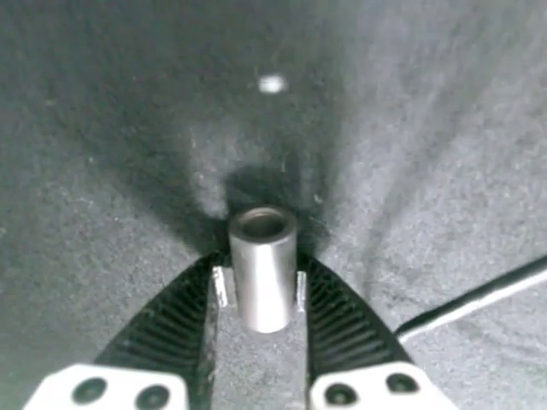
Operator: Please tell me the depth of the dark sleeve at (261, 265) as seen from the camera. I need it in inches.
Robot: Looks like 4.4 in.
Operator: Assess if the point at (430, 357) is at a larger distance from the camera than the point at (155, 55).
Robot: Yes.
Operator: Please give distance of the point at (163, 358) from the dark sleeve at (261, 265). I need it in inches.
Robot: Somewhere around 1.5 in.
